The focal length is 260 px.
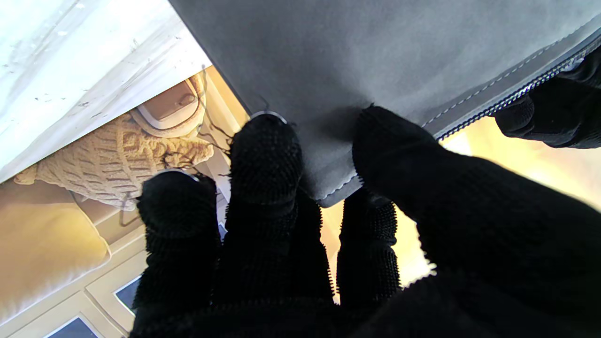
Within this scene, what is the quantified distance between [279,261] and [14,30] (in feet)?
0.735

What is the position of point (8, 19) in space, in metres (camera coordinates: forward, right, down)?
(0.149, -0.175, -0.090)

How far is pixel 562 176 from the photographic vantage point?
69.1 cm

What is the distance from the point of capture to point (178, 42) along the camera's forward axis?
311 millimetres

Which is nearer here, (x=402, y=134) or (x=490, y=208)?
(x=490, y=208)

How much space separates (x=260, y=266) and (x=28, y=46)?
23.6cm

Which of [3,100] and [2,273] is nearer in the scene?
[3,100]

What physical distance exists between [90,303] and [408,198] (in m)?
0.598

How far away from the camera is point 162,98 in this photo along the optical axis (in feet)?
1.546

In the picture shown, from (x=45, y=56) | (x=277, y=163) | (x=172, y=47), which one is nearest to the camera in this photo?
(x=277, y=163)

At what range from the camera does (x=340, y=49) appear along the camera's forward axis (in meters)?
0.105

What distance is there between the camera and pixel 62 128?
357 millimetres

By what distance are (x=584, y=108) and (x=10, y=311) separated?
777 millimetres

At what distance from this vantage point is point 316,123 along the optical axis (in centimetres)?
11.2

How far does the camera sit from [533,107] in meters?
0.186

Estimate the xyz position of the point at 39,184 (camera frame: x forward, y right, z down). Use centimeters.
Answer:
(43.8, -44.9, 2.7)

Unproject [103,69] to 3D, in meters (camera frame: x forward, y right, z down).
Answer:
(0.268, -0.207, -0.105)

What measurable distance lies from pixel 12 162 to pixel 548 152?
1.133m

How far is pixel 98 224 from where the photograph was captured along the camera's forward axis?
445mm

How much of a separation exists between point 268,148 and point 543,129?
0.714 ft

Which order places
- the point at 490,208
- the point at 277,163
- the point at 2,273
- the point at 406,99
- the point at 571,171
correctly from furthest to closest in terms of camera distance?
1. the point at 571,171
2. the point at 2,273
3. the point at 406,99
4. the point at 277,163
5. the point at 490,208

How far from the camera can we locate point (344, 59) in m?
0.107

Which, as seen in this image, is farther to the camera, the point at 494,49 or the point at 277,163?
the point at 494,49
